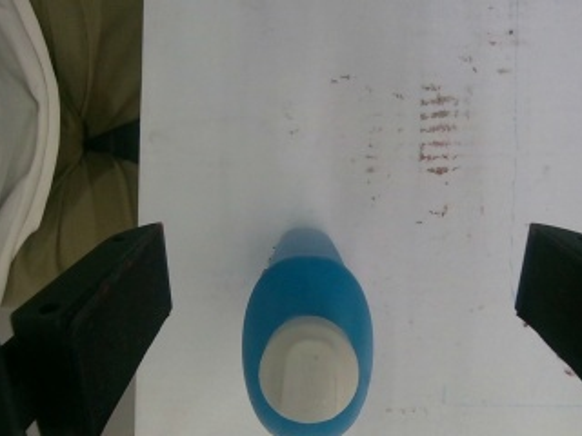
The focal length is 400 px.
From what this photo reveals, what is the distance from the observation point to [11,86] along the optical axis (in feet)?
1.27

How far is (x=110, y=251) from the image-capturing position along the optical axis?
8.2cm

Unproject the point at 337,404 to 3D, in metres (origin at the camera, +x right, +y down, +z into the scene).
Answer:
(0.015, 0.060, 0.126)

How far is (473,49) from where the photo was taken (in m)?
0.31

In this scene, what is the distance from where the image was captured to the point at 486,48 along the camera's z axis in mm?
309

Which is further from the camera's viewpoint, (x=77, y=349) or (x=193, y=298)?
(x=193, y=298)

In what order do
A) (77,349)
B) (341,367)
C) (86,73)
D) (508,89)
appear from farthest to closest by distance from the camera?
1. (86,73)
2. (508,89)
3. (341,367)
4. (77,349)

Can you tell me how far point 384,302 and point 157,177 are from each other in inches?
8.22

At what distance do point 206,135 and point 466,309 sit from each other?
252mm

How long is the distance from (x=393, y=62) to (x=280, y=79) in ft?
0.30

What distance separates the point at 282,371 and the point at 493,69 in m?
0.30

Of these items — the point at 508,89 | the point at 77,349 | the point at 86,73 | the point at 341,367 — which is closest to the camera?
the point at 77,349

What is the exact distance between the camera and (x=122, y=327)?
76mm

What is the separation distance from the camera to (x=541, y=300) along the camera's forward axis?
0.288 ft

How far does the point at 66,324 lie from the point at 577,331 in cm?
9.3

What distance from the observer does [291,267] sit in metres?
0.16

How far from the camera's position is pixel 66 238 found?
41.0cm

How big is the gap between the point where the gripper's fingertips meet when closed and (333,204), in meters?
0.21

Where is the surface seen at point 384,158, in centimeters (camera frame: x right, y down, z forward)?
(7.5, -4.7, 31.4)

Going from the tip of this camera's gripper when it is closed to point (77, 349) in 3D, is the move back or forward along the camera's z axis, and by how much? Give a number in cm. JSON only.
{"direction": "back", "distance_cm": 5.0}

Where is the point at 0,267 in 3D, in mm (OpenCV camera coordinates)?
(-280, 48, 389)

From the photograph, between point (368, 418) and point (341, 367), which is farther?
point (368, 418)

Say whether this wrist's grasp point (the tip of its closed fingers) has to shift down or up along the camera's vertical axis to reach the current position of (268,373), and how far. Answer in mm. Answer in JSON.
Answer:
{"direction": "down", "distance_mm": 44}

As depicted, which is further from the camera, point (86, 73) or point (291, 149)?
point (86, 73)

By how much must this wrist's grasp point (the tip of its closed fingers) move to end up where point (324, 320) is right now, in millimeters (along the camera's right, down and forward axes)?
(-1, 29, 24)

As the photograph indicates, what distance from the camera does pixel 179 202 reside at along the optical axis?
32.1cm
